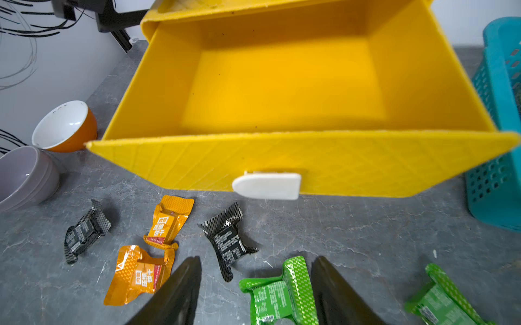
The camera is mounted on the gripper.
Distance the end effector must still advance to draw even with the open drawer at pixel (367, 165)?

It's 1.5 centimetres.

For alignment with the open drawer at pixel (367, 165), would you move the gripper left or right?

That's right.

